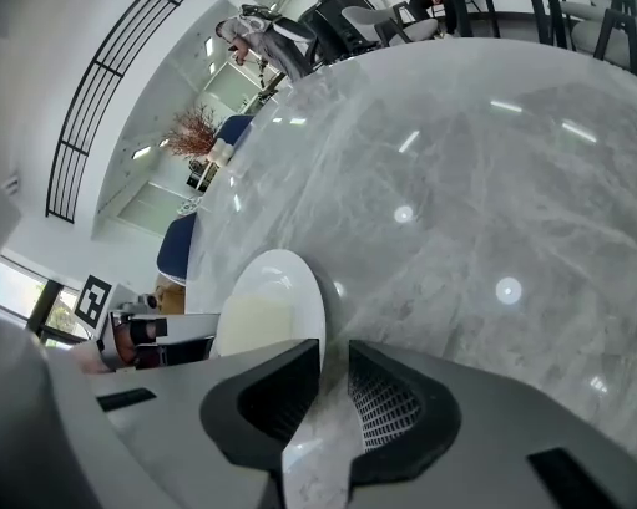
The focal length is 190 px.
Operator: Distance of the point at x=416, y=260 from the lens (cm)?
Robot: The point at x=416, y=260 sits about 10.2 centimetres away.
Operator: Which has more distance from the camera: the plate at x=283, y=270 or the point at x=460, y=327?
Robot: The plate at x=283, y=270 is farther.
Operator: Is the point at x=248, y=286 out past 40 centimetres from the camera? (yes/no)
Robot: no
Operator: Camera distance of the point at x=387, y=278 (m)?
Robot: Looks like 0.112 metres.
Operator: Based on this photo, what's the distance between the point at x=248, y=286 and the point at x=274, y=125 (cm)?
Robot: Estimated: 41.8 centimetres.
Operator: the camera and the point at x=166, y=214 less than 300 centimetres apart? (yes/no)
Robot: no
